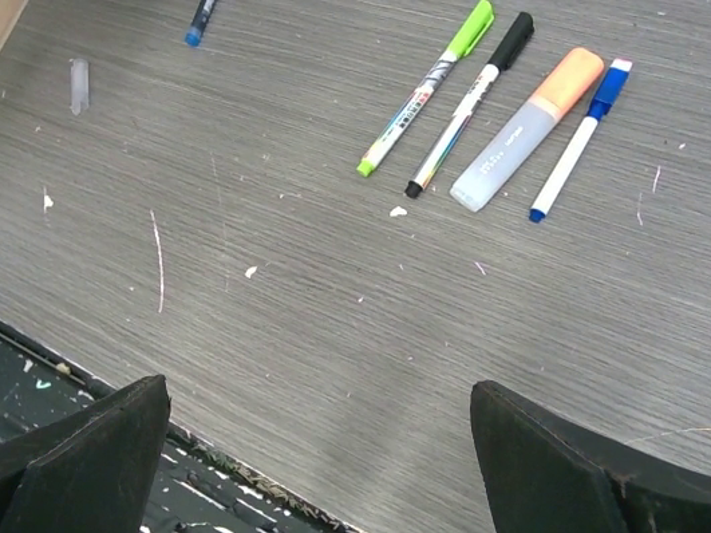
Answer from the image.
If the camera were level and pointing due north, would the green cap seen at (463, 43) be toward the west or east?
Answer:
East
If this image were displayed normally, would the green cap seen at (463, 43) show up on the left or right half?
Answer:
Right
